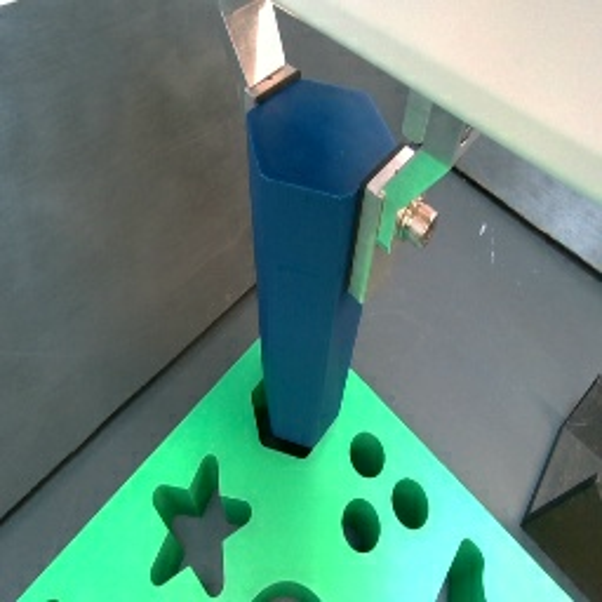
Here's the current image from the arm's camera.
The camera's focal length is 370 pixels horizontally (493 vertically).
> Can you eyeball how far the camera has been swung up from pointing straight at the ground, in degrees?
Roughly 37°
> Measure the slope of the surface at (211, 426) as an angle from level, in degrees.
Roughly 1°
